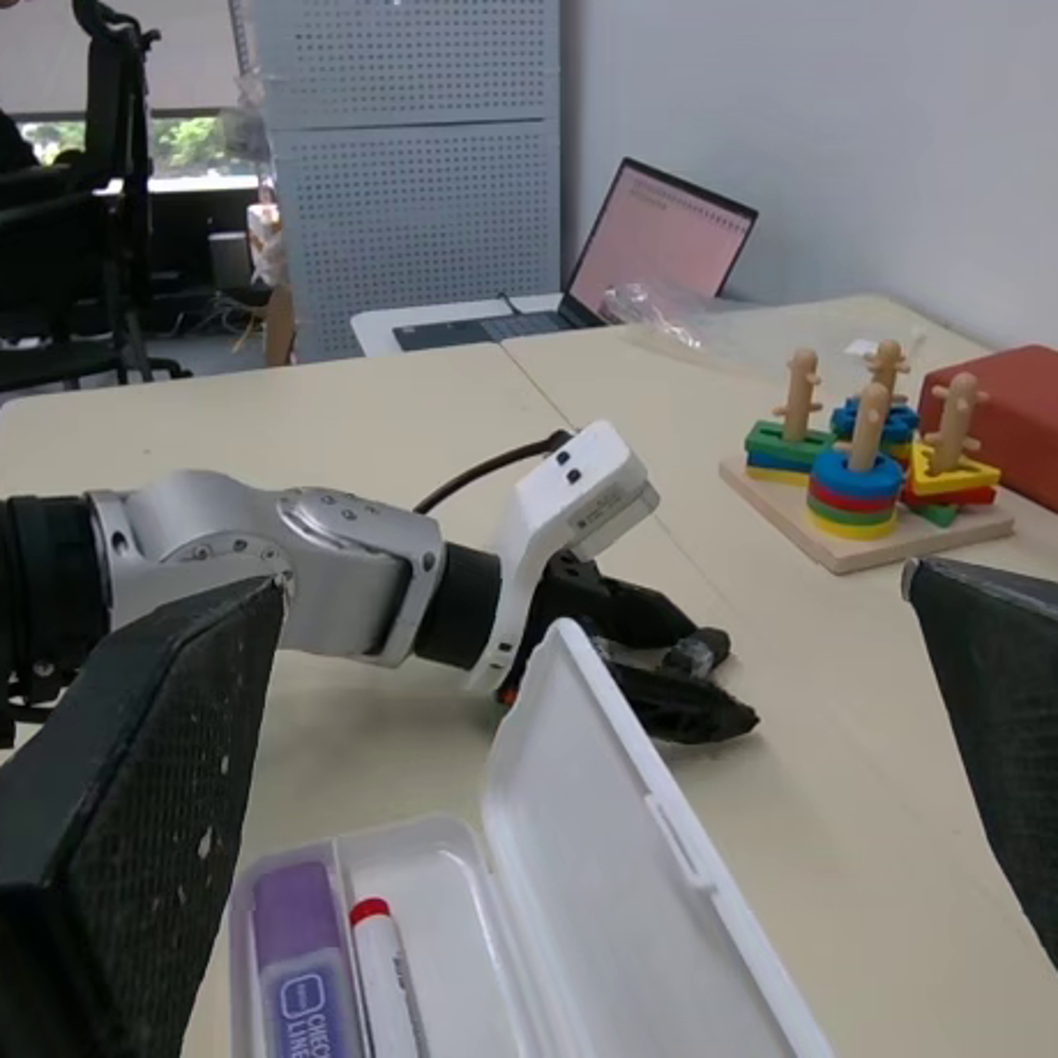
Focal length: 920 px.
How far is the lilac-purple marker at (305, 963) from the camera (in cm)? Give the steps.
Physical size: about 2.7 cm
Edges: (259, 969), (346, 958)
Apparent size = sqrt((346 - 259)^2 + (969 - 958)^2) = 88 px
Distance = focal length * physical size / apparent size = 920 * 2.7 / 88 = 28.2 cm
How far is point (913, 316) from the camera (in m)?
0.84
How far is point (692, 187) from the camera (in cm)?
105.6
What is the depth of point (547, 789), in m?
0.28
